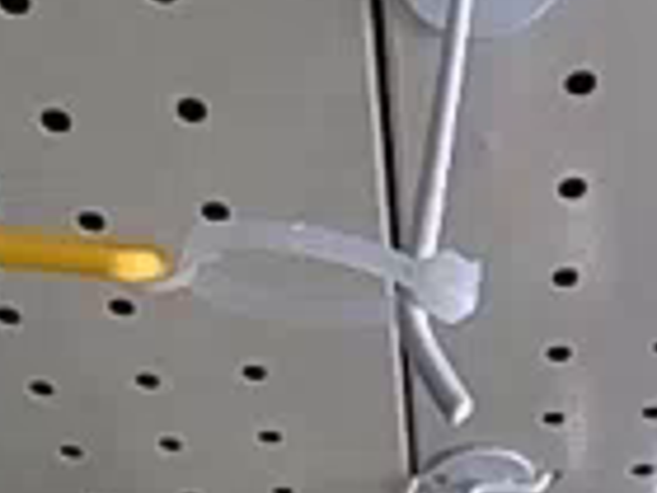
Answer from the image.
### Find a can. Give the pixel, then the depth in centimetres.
The camera can't see the can from here.

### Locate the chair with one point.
I can't answer that: there isn't a chair in the photo.

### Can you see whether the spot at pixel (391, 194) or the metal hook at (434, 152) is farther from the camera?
the spot at pixel (391, 194)

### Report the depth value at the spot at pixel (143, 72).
21.2cm

